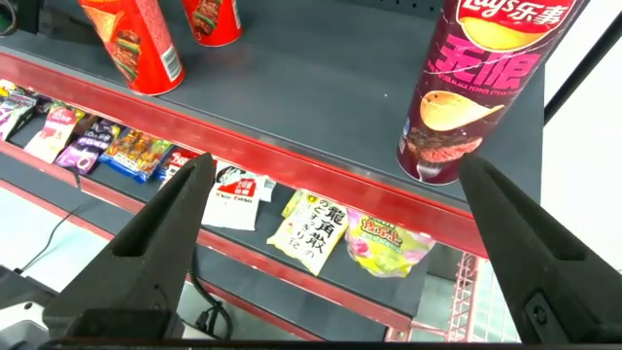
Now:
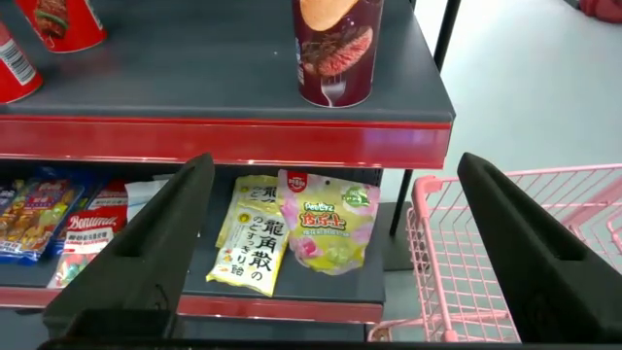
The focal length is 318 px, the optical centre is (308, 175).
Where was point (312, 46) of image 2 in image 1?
[420, 135]
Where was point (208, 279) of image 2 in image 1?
[268, 242]
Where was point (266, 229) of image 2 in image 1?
[328, 215]
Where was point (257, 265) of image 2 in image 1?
[311, 245]
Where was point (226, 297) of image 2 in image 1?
[279, 262]
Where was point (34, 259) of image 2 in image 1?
[144, 179]
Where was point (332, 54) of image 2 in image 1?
[436, 148]
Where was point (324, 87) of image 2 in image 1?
[419, 165]
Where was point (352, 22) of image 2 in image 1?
[464, 133]
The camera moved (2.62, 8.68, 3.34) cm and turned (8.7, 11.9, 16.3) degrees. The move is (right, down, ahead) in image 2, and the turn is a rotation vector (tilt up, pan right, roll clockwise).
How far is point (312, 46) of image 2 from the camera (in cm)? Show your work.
Match in image 1: (420, 135)
Lens distortion: small
Without the rotation = (420, 135) rotated by (-8.7, -11.9, -16.3) degrees = (342, 165)
Parallax in y = 165 - 46 = 119 px
Pixels from centre = 165 - 175 = -10 px
Depth = (focal length * move down - pixels from centre * move ahead) / parallax = (318 * 8.68 - (-10) * 3.34) / 119 = (2760.24 - (-33.4)) / 119 = 2793.64 / 119 = 23.5 cm
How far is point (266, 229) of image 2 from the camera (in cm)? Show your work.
Match in image 1: (328, 215)
Lens distortion: small
Without the rotation = (328, 215) rotated by (-8.7, -11.9, -16.3) degrees = (280, 267)
Parallax in y = 267 - 229 = 38 px
Pixels from centre = 267 - 175 = 92 px
Depth = (focal length * move down - pixels from centre * move ahead) / parallax = (318 * 8.68 - 92 * 3.34) / 38 = (2760.24 - 307.28) / 38 = 2452.96 / 38 = 64.6 cm
